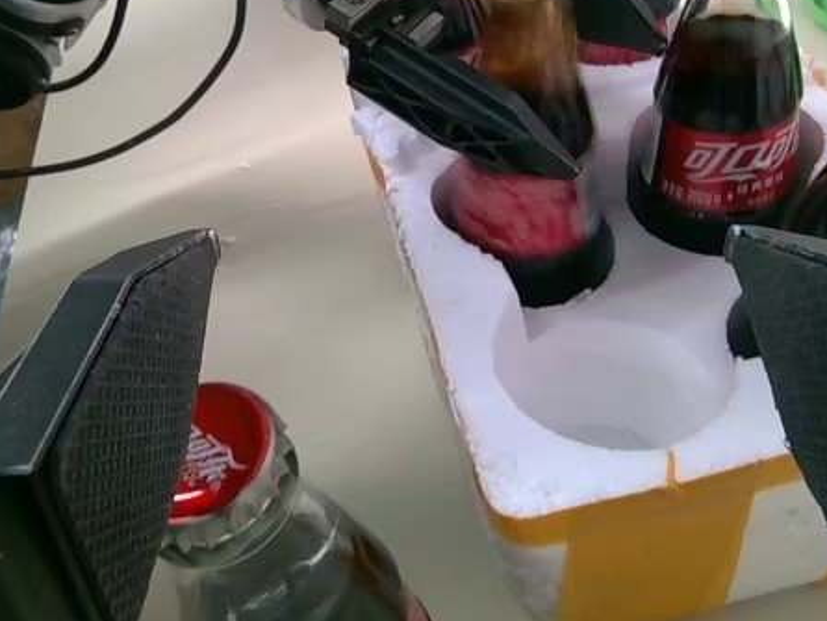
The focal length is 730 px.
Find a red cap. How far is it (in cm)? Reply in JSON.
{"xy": [230, 445], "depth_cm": 11.9}
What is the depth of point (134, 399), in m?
0.07
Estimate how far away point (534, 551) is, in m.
0.19
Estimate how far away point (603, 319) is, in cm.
25.1
